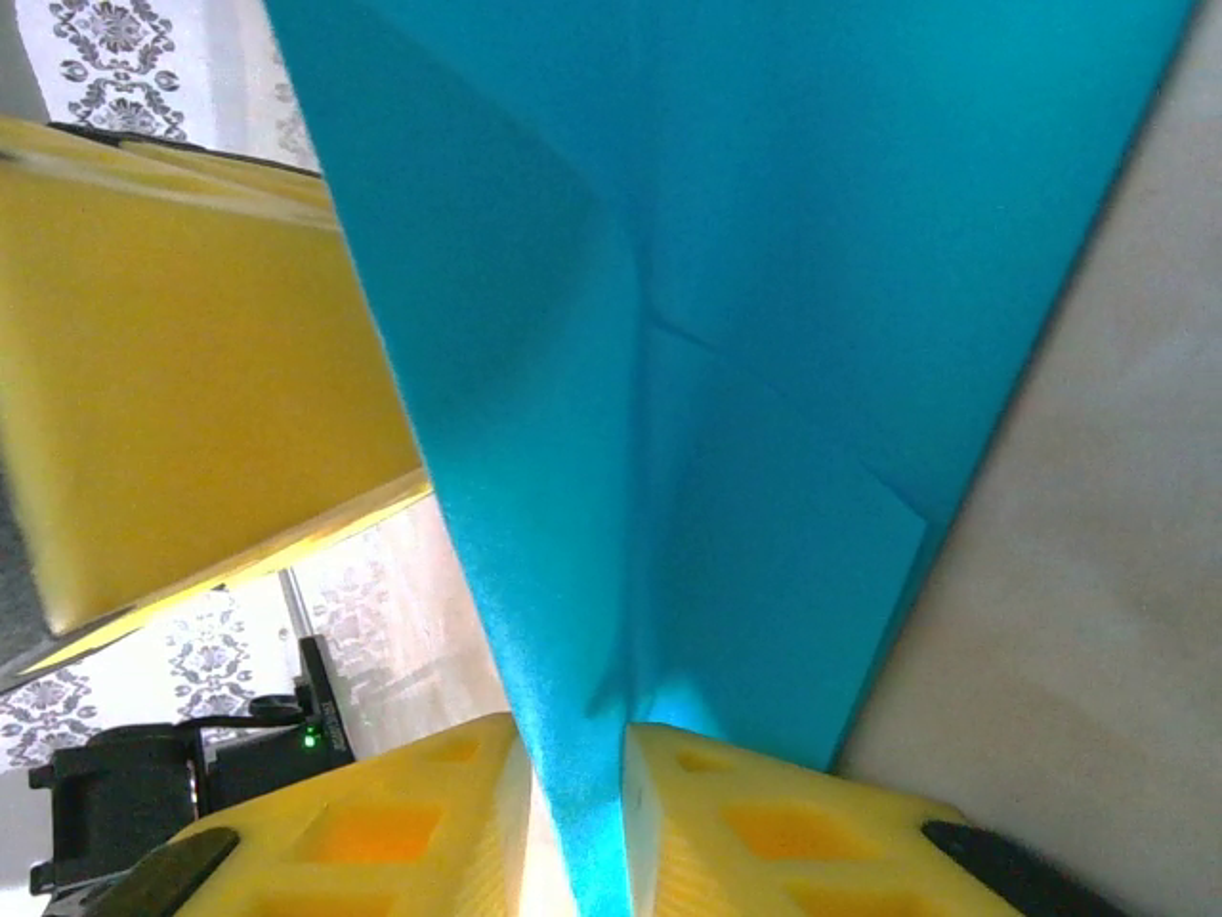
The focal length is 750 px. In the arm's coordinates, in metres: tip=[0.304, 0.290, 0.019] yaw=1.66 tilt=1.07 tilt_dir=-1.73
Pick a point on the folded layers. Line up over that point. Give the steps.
Folded layers: at (726, 325)
Spot straight below the gripper: (616, 750)
Gap right in the picture ≈ 0.016 m
Gap up in the picture ≈ 0.052 m
Picture right, in the arm's axes = (cos(yaw), sin(yaw)) = (cos(1.66), sin(1.66)) = (-0.089, 0.996)
Picture up, in the arm's axes = (-sin(yaw), cos(yaw)) = (-0.996, -0.089)
Move = gap right * picture right + gap up * picture up = 0.016 * (-0.089, 0.996) + 0.052 * (-0.996, -0.089) = (-0.053, 0.011) m
Target = tip + move = (0.304, 0.290) + (-0.053, 0.011) = (0.251, 0.301) m
Length of the move = sqrt((-0.053)^2 + 0.011^2) = 0.054 m
Already lined up (within 0.02 m)? 0.054 >= 0.02, so no
